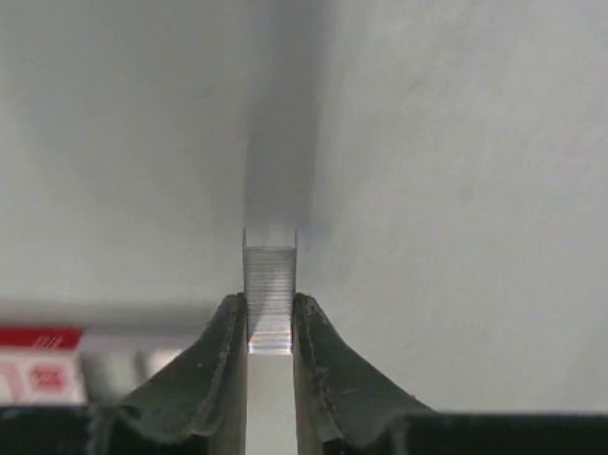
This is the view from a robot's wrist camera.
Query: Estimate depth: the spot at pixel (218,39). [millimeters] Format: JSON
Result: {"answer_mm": 123}
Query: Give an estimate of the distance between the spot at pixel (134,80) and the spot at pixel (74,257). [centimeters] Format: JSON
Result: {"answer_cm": 5.7}
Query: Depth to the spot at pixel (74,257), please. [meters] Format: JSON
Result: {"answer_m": 0.156}
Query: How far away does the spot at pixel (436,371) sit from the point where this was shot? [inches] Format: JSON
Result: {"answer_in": 7.2}
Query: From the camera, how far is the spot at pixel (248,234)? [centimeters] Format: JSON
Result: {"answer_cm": 15.2}
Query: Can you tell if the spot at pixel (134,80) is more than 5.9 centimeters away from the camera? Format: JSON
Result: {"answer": true}
